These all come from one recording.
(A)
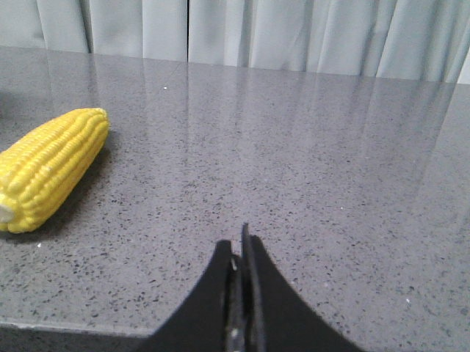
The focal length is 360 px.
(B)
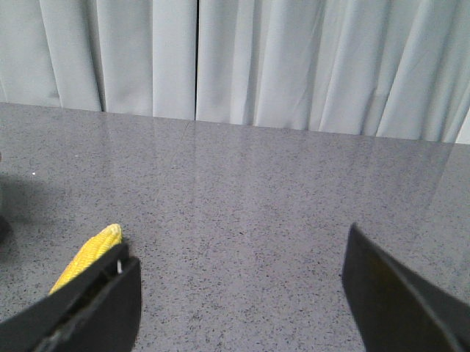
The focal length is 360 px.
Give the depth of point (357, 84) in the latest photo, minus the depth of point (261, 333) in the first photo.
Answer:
66.9 cm
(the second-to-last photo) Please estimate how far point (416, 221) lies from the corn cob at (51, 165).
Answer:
27.5 cm
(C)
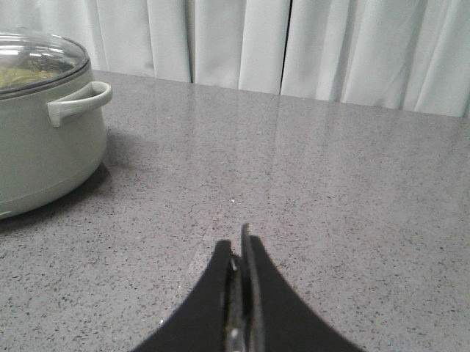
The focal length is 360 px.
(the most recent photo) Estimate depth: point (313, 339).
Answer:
6.4 cm
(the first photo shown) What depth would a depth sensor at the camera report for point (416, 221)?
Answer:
28.9 cm
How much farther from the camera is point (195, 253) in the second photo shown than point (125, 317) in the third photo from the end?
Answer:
23.8 cm
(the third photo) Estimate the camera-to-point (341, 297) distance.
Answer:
31.6 cm
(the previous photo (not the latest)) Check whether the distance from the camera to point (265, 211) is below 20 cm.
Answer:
no
